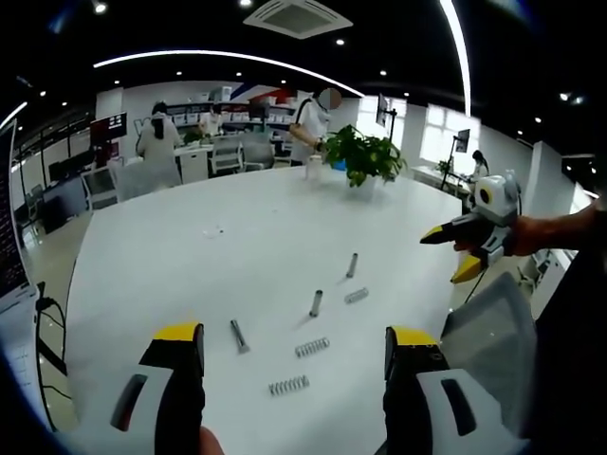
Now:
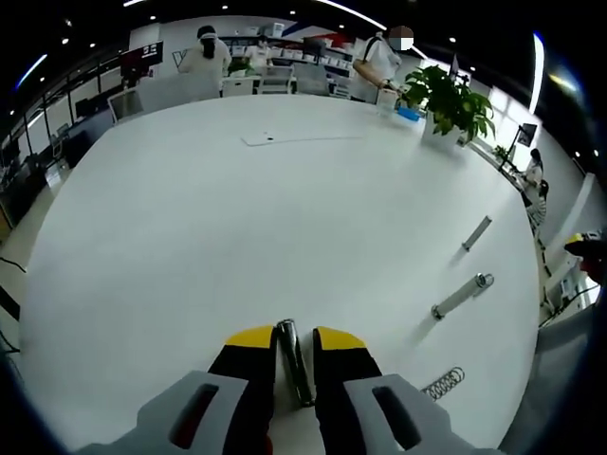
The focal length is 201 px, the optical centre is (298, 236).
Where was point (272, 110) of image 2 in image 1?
[222, 198]
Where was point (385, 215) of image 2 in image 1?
[287, 269]
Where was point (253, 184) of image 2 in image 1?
[214, 264]
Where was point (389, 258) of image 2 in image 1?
[284, 292]
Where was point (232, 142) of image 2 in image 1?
[198, 235]
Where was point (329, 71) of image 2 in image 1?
[276, 128]
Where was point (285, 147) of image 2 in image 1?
[231, 235]
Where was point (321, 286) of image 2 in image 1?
[248, 308]
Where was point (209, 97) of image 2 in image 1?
[169, 182]
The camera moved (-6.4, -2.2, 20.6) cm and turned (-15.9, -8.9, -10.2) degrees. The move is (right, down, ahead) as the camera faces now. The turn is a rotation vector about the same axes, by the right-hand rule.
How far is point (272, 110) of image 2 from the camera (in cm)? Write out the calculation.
Same point in image 1: (222, 198)
Lens distortion: too large to triangulate
Estimated depth ≈ 51.3 cm
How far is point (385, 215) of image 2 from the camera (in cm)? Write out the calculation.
Same point in image 1: (287, 269)
Lens distortion: too large to triangulate
Estimated depth ≈ 22.6 cm
